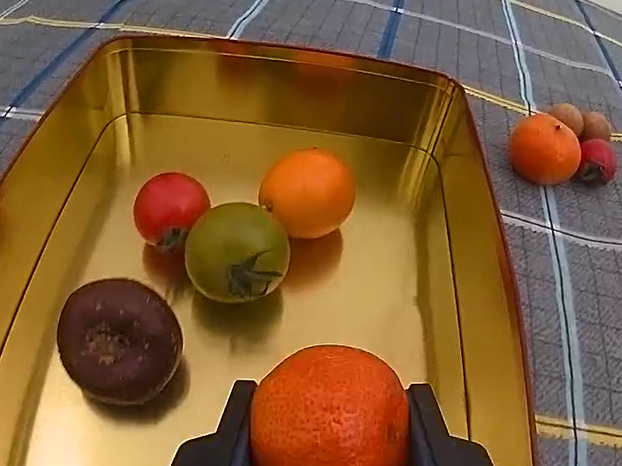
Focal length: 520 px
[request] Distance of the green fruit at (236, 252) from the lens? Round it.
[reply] 17 cm
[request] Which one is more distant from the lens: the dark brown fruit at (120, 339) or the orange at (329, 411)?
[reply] The dark brown fruit
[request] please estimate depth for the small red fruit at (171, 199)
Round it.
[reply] 19 cm
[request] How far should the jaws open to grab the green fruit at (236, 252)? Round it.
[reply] 4 cm
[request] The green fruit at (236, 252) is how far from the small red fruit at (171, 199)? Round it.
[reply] 4 cm
